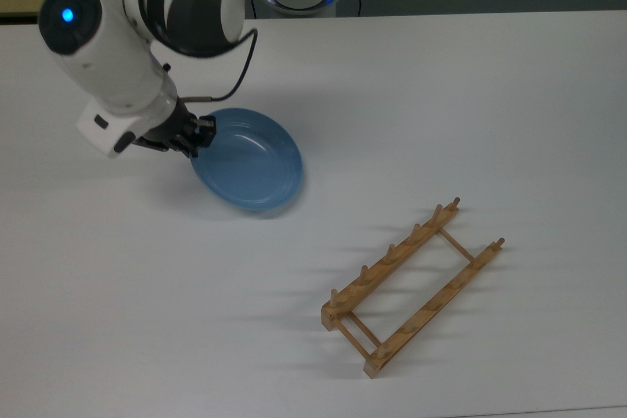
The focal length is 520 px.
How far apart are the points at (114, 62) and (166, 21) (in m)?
0.073
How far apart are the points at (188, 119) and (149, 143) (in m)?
0.092
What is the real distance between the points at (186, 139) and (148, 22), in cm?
22.5
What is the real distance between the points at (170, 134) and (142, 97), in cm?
10.5
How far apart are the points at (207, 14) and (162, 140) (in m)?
0.227
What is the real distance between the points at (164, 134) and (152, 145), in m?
0.097
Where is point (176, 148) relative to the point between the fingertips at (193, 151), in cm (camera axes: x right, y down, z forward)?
-1.2, 0.0, -4.9
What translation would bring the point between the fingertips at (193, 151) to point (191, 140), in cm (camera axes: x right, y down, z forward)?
1.2, -1.2, -5.0
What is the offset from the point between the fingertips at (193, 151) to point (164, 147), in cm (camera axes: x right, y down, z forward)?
-2.9, 0.0, -5.6
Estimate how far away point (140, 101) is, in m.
0.610
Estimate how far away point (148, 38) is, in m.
0.596
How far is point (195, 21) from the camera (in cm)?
54.8
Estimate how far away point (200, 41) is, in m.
0.568
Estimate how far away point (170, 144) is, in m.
0.780
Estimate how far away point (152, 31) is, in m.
0.576
